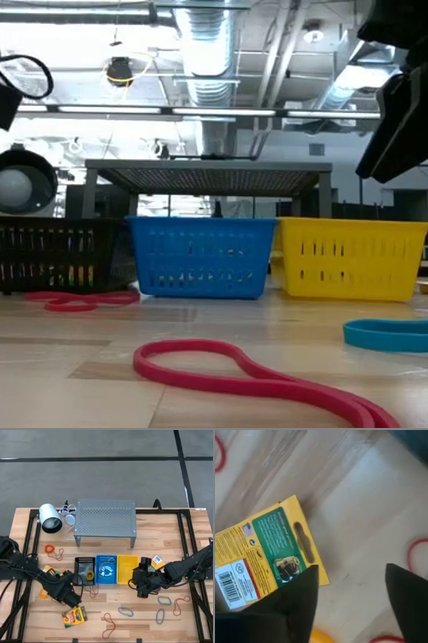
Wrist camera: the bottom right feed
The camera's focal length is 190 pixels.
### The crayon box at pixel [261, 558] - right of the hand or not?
no

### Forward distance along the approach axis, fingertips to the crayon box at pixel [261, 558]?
0.05 m

